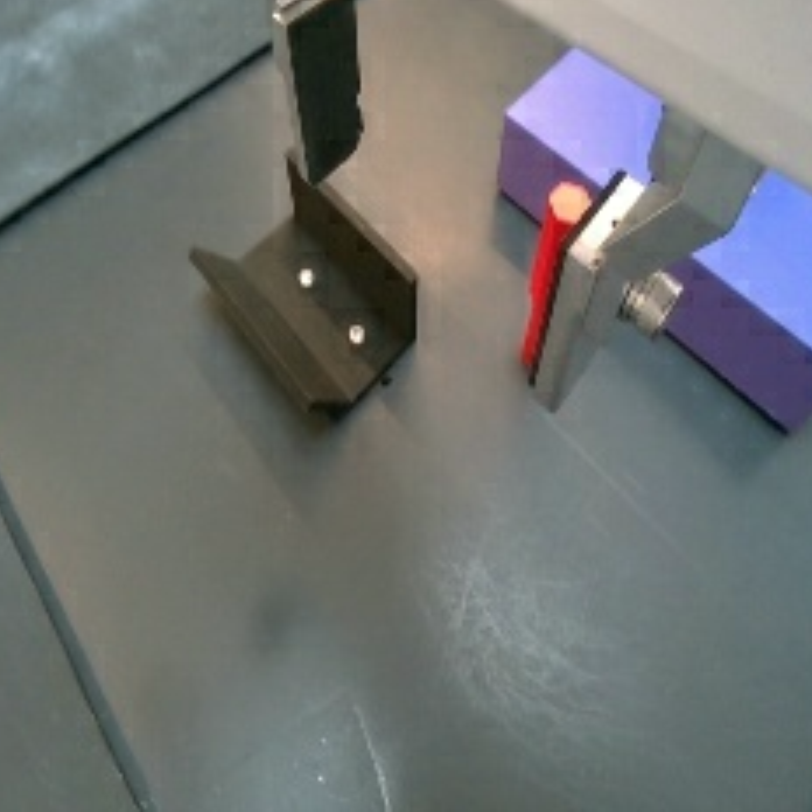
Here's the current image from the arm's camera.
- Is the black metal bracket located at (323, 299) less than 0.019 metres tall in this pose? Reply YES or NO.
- NO
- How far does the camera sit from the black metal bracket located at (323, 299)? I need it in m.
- 0.363 metres
